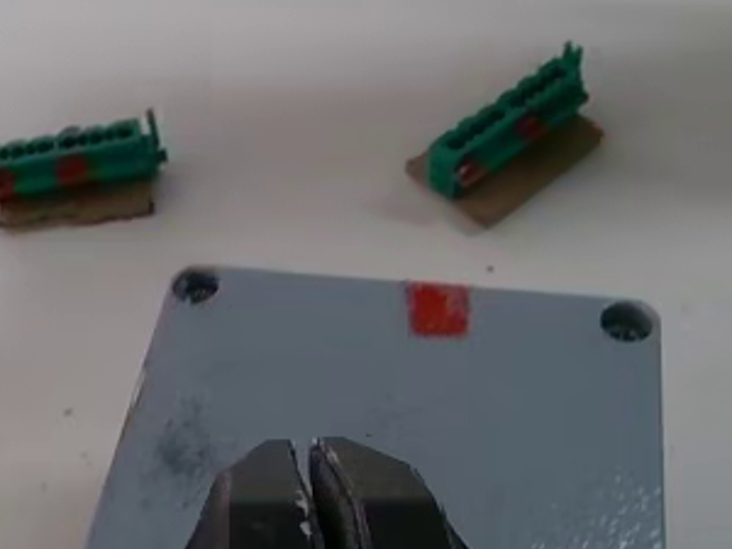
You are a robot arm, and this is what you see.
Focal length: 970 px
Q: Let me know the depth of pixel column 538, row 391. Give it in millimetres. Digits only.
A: 147
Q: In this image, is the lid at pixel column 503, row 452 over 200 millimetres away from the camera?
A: no
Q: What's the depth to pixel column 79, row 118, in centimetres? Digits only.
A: 28.6
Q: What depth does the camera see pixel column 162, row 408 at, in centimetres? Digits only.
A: 14.3
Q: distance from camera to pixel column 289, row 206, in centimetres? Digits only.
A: 25.9
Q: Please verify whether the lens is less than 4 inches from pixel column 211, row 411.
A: no
